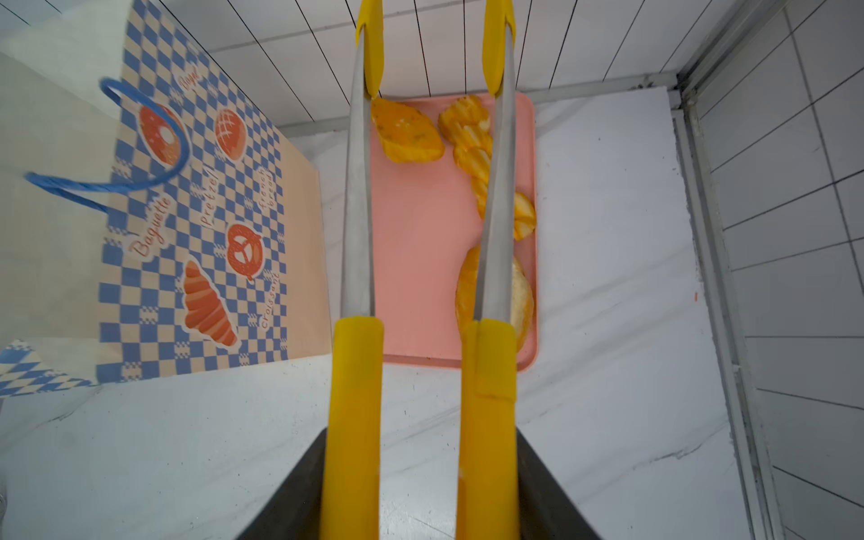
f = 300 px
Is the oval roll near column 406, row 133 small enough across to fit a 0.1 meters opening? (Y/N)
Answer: Y
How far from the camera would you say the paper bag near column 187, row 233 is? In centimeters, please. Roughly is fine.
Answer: 25 centimeters
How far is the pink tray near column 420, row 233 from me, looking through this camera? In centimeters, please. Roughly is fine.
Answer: 45 centimeters
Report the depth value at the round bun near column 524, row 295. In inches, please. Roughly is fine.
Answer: 14 inches
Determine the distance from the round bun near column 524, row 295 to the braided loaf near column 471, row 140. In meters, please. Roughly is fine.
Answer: 0.22 meters
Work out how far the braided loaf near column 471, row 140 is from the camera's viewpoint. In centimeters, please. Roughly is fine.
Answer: 43 centimeters
